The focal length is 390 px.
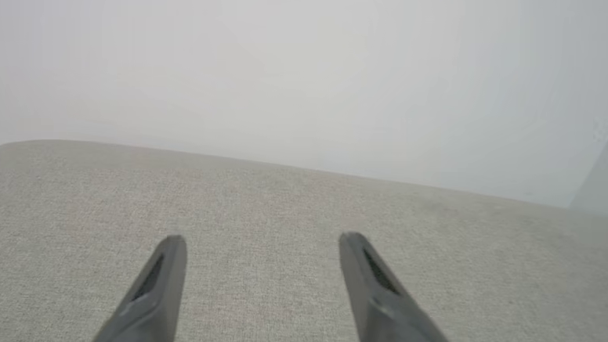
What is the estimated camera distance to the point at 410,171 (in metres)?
0.772

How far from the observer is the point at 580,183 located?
84.1 cm

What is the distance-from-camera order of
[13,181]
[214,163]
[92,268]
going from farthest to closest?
[214,163] → [13,181] → [92,268]

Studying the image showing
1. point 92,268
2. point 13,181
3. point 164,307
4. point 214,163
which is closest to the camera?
point 164,307

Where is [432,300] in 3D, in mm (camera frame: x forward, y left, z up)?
(323, -104, -106)

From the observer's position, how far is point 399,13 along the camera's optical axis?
2.096 feet

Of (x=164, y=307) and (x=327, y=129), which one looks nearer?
(x=164, y=307)

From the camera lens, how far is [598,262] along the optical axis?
445 millimetres

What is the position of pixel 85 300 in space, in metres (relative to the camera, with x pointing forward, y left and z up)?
(0.254, 0.153, -0.091)

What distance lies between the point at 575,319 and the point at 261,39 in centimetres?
53.2

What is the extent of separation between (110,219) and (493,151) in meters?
0.698

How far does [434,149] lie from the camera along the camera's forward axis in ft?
2.489

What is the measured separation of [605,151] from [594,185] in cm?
7.7

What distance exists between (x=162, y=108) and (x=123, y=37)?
12.5 centimetres

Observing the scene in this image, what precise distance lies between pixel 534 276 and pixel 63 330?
0.405 meters

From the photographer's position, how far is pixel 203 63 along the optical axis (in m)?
0.627

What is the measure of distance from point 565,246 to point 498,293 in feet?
0.556

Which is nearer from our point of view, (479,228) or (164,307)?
(164,307)

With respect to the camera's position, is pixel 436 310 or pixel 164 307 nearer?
pixel 164 307

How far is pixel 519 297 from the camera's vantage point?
0.351 metres

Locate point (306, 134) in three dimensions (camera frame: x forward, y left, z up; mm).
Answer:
(707, -3, 66)

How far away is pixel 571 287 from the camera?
0.385 meters

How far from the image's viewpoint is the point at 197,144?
683 millimetres
